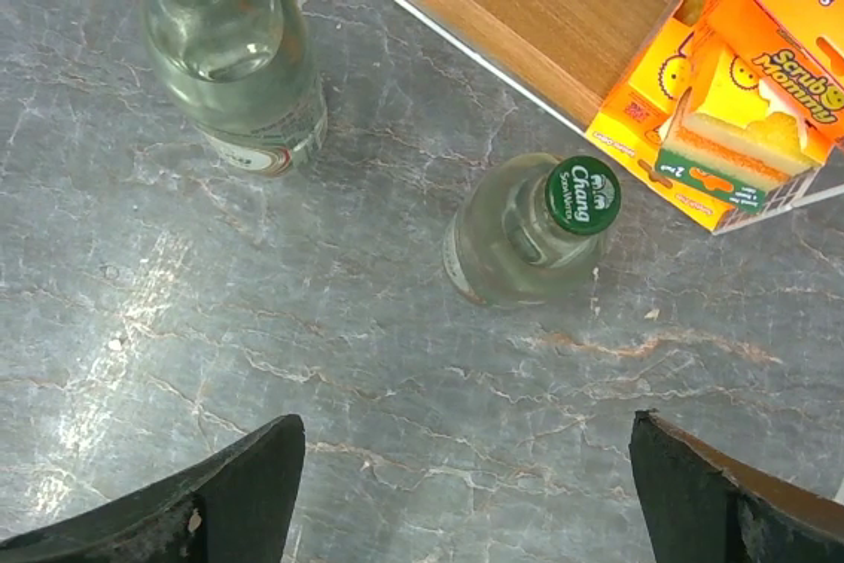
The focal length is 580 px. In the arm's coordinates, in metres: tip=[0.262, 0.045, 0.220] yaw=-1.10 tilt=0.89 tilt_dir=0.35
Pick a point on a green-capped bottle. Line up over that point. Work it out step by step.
Green-capped bottle: pixel (524, 239)
Going straight down, the gripper lands at: (414, 387)
Error right in the picture ≈ 0.033 m
Error up in the picture ≈ 0.062 m
Picture right, in the arm's axes = (cos(yaw), sin(yaw)) = (cos(-1.10), sin(-1.10)) = (0.454, -0.891)
Picture up, in the arm's axes = (-sin(yaw), cos(yaw)) = (0.891, 0.454)
Move = error right × picture right + error up × picture up = 0.033 × (0.454, -0.891) + 0.062 × (0.891, 0.454) = (0.070, -0.001) m
Target = tip + move = (0.262, 0.045) + (0.070, -0.001) = (0.332, 0.044) m
Distance to move = √(0.070² + (-0.001)²) = 0.070 m
Lined up before the move (within 0.02 m)? 0.070 ≥ 0.02, so no
